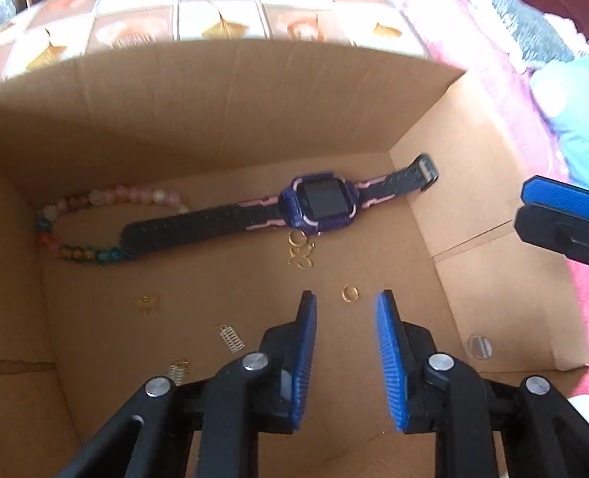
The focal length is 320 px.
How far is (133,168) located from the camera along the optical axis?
167mm

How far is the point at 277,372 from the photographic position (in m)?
0.07

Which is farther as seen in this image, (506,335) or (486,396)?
(506,335)

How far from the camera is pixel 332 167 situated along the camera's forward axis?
0.23 m

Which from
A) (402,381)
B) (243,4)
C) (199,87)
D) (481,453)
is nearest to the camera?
(481,453)

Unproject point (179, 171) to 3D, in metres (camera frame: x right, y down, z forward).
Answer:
(-0.072, -0.041, 0.186)

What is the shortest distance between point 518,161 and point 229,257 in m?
0.18

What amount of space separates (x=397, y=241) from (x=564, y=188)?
0.13m

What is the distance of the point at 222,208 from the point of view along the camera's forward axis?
0.18 meters

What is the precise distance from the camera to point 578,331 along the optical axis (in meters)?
0.12

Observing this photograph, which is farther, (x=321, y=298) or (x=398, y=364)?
(x=321, y=298)

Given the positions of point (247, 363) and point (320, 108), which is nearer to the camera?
point (247, 363)

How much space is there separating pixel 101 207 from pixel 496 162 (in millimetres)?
244

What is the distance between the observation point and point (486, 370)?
0.20m

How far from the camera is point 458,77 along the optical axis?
16.7 cm

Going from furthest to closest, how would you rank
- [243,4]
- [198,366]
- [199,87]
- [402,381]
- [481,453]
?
[243,4] → [198,366] → [199,87] → [402,381] → [481,453]

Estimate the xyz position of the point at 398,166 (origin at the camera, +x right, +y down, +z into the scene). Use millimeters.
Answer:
(83, -59, 241)

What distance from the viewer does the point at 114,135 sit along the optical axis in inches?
5.38

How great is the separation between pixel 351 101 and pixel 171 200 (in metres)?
0.12

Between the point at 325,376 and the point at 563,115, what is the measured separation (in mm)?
427

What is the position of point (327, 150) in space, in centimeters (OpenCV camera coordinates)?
(2.3, -6.2, 21.8)

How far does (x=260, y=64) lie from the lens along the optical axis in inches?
5.05

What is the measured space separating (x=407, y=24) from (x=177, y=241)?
390mm
